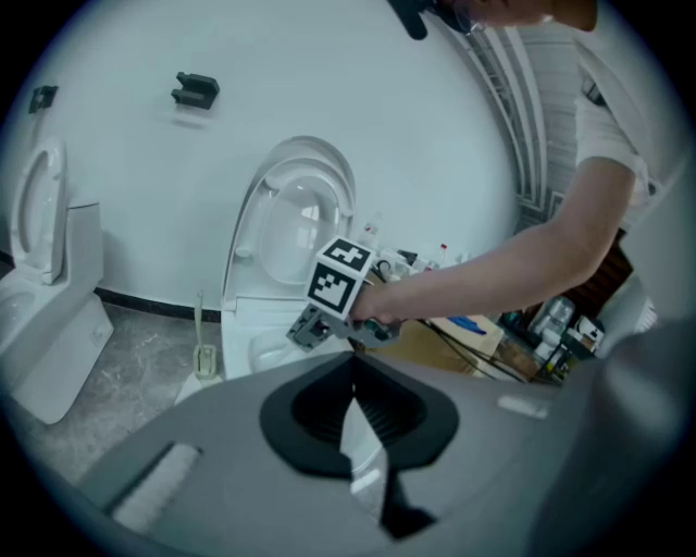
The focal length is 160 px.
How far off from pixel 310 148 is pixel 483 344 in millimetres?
785

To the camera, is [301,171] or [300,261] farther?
[300,261]

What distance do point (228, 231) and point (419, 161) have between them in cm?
117.0

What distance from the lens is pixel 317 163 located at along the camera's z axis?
16.19 inches

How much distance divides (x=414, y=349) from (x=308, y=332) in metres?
0.28

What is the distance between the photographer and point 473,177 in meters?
1.23

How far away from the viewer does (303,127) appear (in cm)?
56.8

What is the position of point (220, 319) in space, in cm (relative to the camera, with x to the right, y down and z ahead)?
(-74.5, 25.8, 78.6)

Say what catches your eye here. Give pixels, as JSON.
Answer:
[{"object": "toilet brush", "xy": [200, 346]}]

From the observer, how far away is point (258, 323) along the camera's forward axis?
16.86 inches

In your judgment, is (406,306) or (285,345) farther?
(285,345)

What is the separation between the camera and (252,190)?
0.35 meters

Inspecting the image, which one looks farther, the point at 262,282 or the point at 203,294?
the point at 203,294

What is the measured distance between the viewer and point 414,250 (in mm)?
1240

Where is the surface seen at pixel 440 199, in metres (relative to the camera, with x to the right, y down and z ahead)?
(0.730, -0.599, 1.138)

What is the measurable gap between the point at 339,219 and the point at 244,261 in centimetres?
32.0

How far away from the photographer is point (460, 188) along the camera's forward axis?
1197mm

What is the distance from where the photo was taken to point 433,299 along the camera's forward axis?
18.7 centimetres
